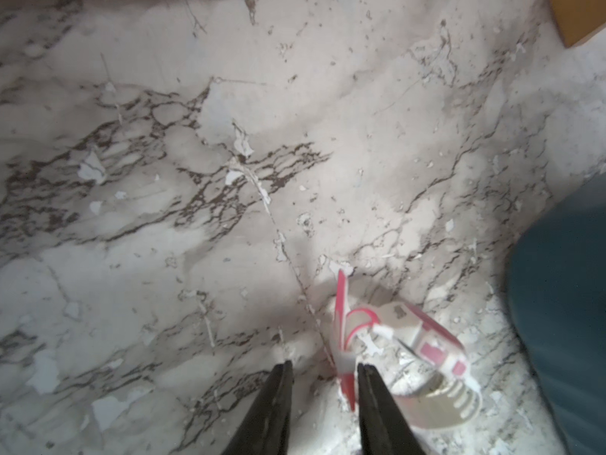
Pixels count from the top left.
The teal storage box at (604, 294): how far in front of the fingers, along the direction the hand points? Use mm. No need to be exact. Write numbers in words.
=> Thirteen millimetres.
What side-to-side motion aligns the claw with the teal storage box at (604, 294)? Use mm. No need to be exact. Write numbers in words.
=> One hundred six millimetres right.
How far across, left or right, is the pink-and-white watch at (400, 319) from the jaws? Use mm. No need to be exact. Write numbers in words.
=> Thirty-three millimetres right.
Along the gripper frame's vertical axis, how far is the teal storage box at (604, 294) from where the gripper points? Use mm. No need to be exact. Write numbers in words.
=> Twenty-five millimetres up.
